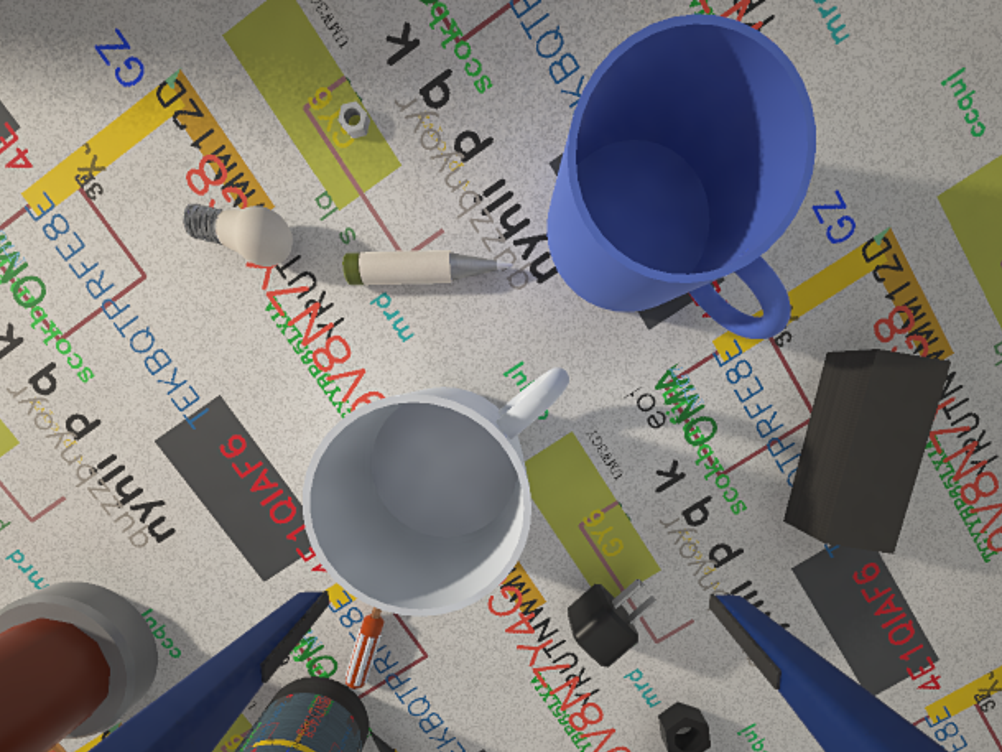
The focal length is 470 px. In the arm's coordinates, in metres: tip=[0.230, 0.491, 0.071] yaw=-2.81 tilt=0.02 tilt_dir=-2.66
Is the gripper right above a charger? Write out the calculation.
Charger: pixel (606, 622)
Where the gripper would land: (511, 485)
Error right in the picture ≈ 0.049 m
Error up in the picture ≈ -0.066 m
Picture right, in the arm's axes = (cos(yaw), sin(yaw)) = (cos(-2.81), sin(-2.81)) = (-0.946, -0.326)
Picture up, in the arm's axes = (-sin(yaw), cos(yaw)) = (0.326, -0.946)
Move = error right × picture right + error up × picture up = 0.049 × (-0.946, -0.326) + (-0.066) × (0.326, -0.946) = (-0.068, 0.046) m
New position = tip + move = (0.230, 0.491) + (-0.068, 0.046) = (0.162, 0.537) m
Length of the move = √((-0.068)² + 0.046²) = 0.082 m
Lined up (within 0.02 m)? 0.082 ≥ 0.02, so no
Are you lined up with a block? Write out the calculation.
Block: pixel (864, 446)
Where the gripper would land: (511, 485)
Error right in the picture ≈ 0.172 m
Error up in the picture ≈ 0.027 m
Picture right, in the arm's axes = (cos(yaw), sin(yaw)) = (cos(-2.81), sin(-2.81)) = (-0.946, -0.326)
Picture up, in the arm's axes = (-sin(yaw), cos(yaw)) = (0.326, -0.946)
Move = error right × picture right + error up × picture up = 0.172 × (-0.946, -0.326) + 0.027 × (0.326, -0.946) = (-0.154, -0.082) m
New position = tip + move = (0.230, 0.491) + (-0.154, -0.082) = (0.076, 0.409) m
Length of the move = √((-0.154)² + (-0.082)²) = 0.174 m
Lined up (within 0.02 m)? 0.174 ≥ 0.02, so no
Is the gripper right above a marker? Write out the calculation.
Marker: pixel (413, 267)
Where the gripper would land: (511, 485)
Error right in the picture ≈ -0.049 m
Error up in the picture ≈ 0.115 m
Picture right, in the arm's axes = (cos(yaw), sin(yaw)) = (cos(-2.81), sin(-2.81)) = (-0.946, -0.326)
Picture up, in the arm's axes = (-sin(yaw), cos(yaw)) = (0.326, -0.946)
Move = error right × picture right + error up × picture up = -0.049 × (-0.946, -0.326) + 0.115 × (0.326, -0.946) = (0.084, -0.093) m
New position = tip + move = (0.230, 0.491) + (0.084, -0.093) = (0.314, 0.398) m
Length of the move = √(0.084² + (-0.093)²) = 0.125 m
Lined up (within 0.02 m)? 0.125 ≥ 0.02, so no
